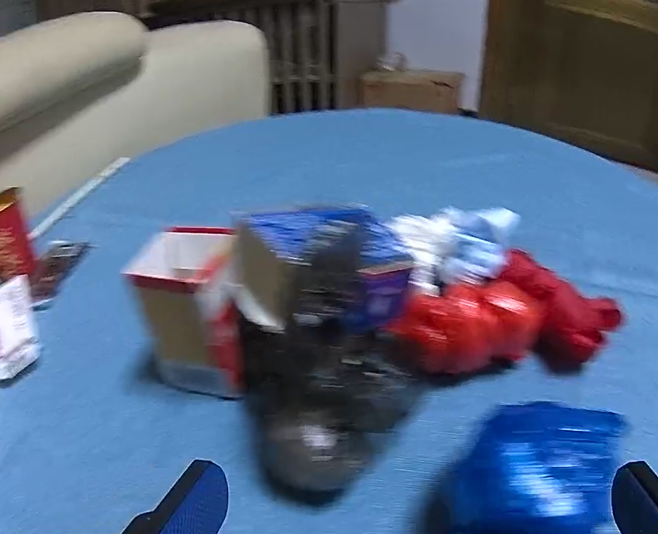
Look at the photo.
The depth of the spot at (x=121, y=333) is 0.310 meters.
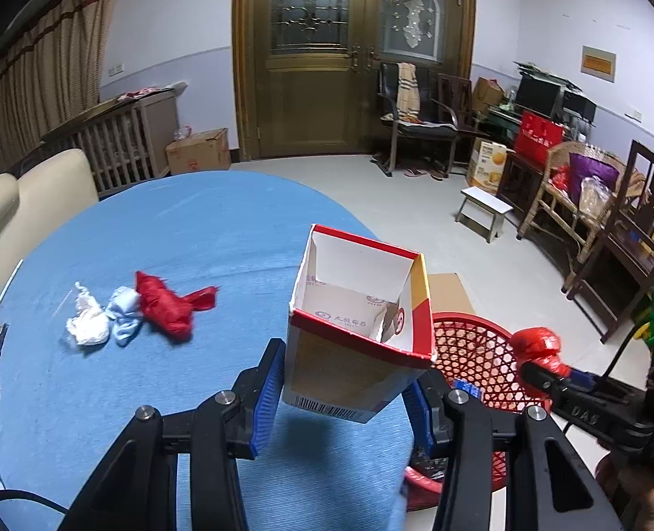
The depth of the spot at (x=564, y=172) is 1.141 meters.
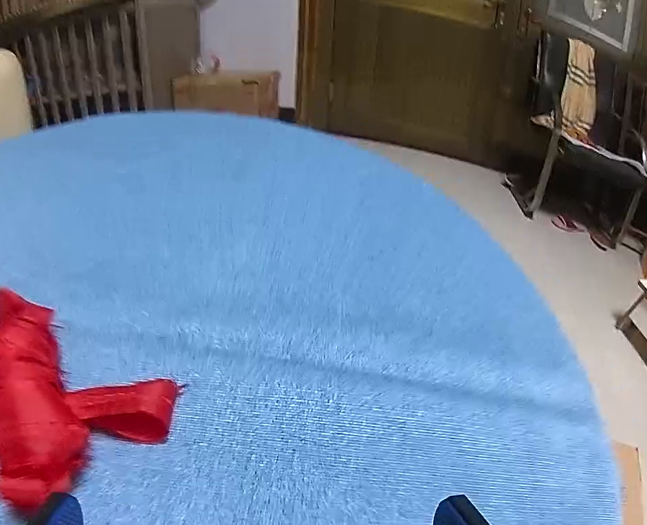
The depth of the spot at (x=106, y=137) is 0.460 meters.
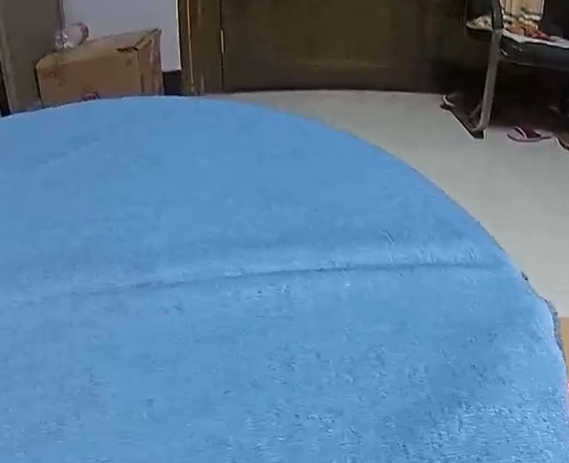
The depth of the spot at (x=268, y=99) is 2.553 meters.
